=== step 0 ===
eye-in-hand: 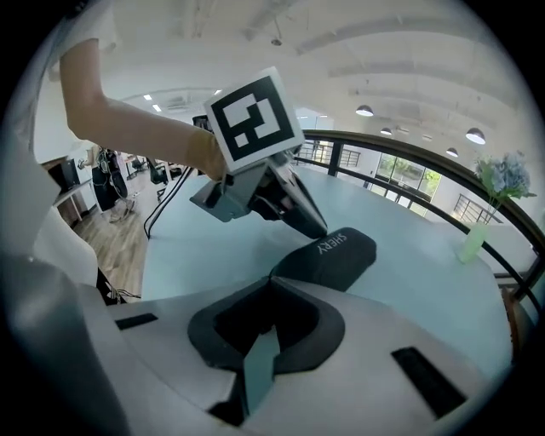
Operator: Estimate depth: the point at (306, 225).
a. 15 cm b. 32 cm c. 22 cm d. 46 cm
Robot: a
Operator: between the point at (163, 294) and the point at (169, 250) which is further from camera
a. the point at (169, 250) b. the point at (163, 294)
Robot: a
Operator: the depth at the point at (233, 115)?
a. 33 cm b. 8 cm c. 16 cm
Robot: b
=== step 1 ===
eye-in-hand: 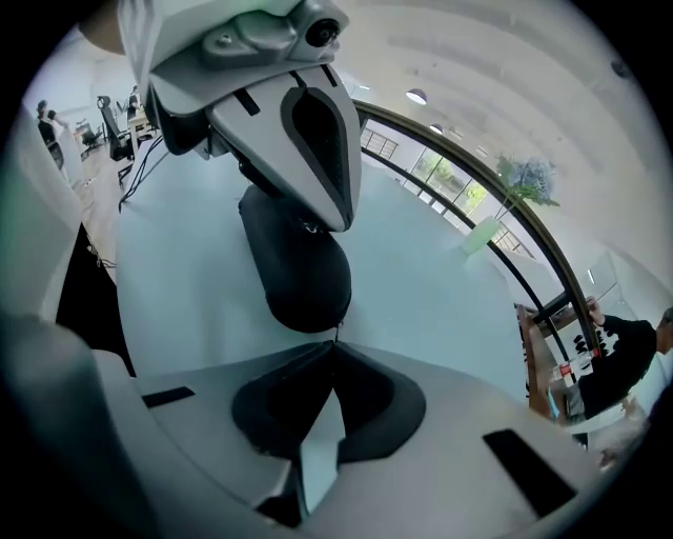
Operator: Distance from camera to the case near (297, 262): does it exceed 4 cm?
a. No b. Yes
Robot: b
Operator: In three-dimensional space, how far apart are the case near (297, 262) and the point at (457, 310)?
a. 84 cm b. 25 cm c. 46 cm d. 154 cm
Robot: b
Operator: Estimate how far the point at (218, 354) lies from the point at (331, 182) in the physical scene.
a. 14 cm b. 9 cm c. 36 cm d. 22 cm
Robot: a
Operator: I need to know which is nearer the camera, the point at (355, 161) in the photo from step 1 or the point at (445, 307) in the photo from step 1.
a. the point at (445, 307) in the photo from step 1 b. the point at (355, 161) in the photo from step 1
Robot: b
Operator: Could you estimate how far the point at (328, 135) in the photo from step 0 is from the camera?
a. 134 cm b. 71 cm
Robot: b
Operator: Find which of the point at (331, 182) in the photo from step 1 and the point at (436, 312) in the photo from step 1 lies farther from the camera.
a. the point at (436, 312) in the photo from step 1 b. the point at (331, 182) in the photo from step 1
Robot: a
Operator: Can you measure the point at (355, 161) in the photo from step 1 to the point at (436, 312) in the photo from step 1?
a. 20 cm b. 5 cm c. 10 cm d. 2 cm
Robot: a
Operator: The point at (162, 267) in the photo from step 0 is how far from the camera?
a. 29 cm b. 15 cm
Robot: b
